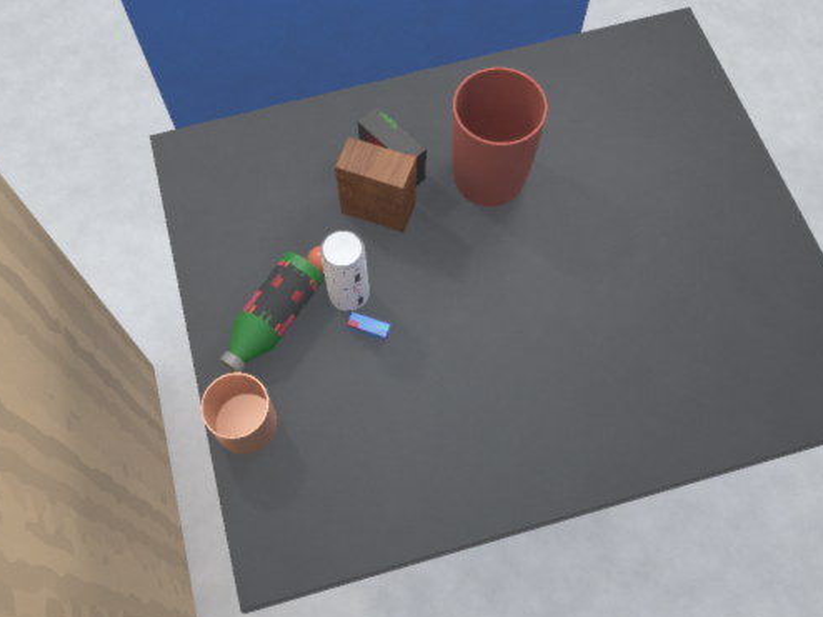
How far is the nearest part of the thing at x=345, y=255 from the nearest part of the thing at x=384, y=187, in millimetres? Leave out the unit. 82
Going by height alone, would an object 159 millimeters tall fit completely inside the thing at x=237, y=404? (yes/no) No
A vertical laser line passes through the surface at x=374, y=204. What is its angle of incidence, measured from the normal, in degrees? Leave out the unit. 90
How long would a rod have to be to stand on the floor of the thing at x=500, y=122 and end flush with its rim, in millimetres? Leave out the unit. 162
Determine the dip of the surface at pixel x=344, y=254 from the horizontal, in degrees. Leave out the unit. 0
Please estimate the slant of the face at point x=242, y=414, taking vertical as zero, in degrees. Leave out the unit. 90
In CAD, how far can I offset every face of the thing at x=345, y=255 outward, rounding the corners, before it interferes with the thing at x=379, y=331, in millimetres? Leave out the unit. 7
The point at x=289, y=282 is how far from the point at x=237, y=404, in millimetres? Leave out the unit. 165
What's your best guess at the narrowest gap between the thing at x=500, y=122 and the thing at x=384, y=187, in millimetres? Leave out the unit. 55
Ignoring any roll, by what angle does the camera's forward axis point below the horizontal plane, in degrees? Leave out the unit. 67
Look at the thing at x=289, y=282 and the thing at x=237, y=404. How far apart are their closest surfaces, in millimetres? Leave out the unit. 17
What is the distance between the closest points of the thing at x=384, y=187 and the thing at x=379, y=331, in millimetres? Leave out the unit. 138
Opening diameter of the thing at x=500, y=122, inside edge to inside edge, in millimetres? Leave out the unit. 109
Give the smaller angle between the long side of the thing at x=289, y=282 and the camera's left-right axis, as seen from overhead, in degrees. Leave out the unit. 58
